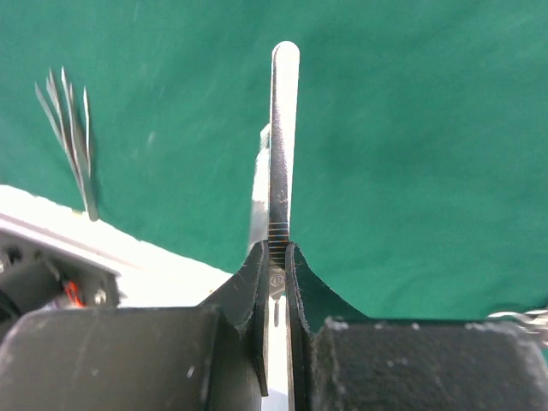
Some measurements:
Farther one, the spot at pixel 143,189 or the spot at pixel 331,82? spot at pixel 143,189
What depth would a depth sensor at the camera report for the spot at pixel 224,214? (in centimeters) 27.2
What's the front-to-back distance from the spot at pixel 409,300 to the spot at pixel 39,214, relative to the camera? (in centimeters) 14.8
